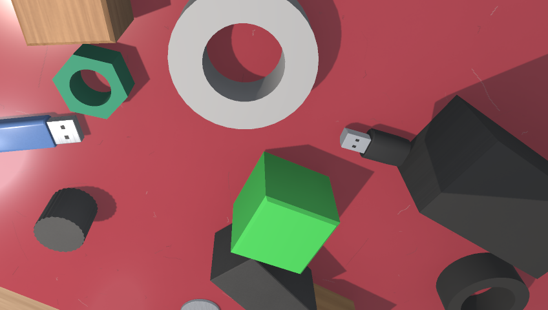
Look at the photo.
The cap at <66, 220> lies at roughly 0.203 metres from the camera.
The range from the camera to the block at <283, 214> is 0.186 metres.
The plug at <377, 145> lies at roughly 0.200 metres from the camera.
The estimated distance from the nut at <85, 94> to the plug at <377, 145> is 0.131 metres.
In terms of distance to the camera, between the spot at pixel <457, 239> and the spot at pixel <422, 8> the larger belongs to the spot at pixel <457, 239>.
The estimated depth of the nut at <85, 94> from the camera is 0.184 metres.
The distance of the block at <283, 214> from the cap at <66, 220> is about 0.103 metres.
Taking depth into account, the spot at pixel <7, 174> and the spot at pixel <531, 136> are 0.260 metres apart.
